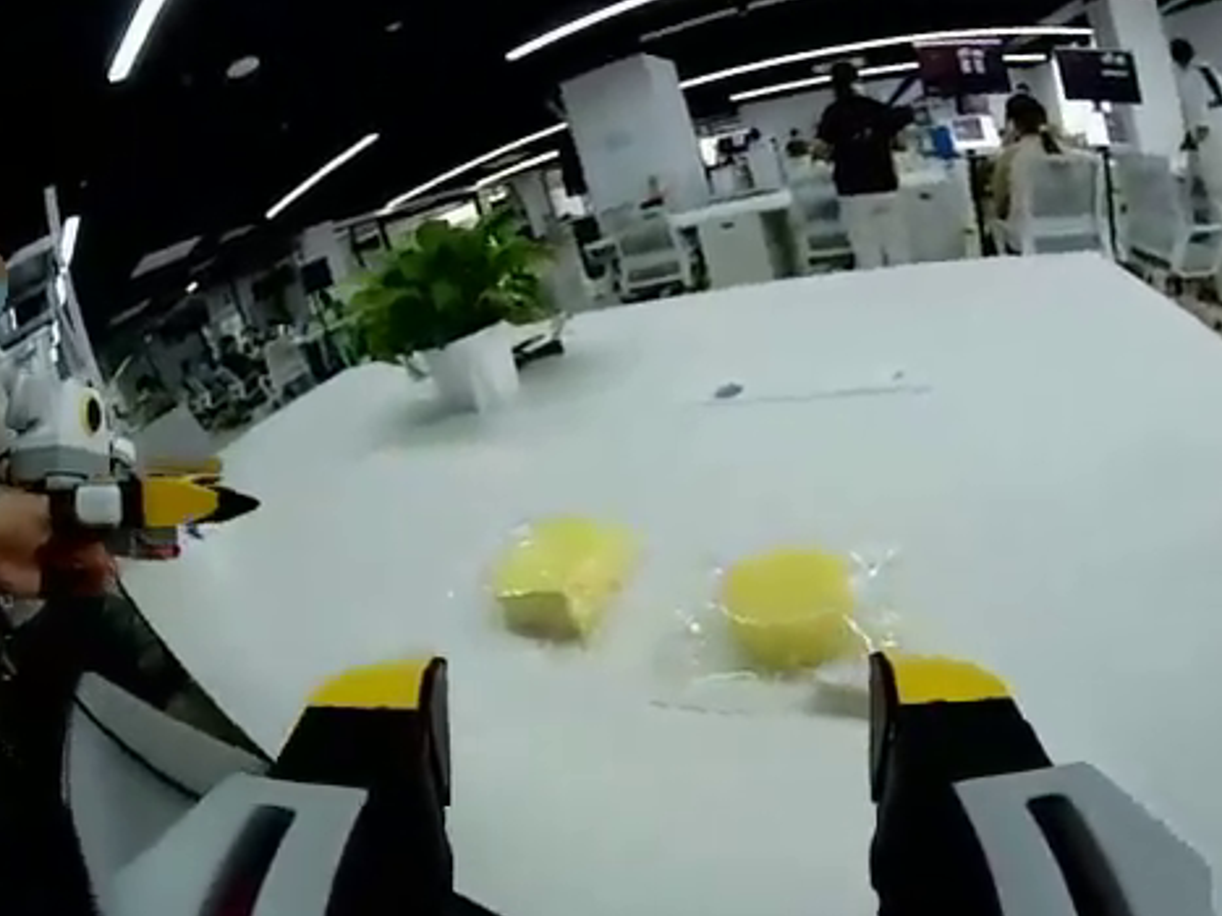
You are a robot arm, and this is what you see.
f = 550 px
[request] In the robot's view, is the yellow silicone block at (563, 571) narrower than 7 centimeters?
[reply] no
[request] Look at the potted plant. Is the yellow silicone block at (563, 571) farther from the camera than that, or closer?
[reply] closer
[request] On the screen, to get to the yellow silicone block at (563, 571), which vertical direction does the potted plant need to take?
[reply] down
